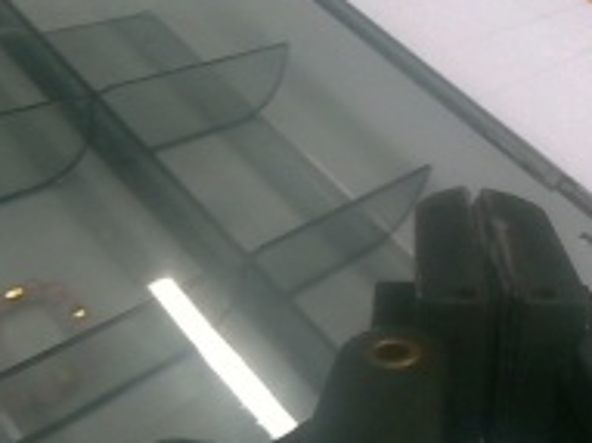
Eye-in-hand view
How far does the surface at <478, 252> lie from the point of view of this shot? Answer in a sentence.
The estimated depth of the surface at <478, 252> from the camera is 8.8 centimeters.
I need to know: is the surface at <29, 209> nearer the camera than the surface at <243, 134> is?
yes
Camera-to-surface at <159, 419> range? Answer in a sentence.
The surface at <159, 419> lies at roughly 14.2 centimeters from the camera.
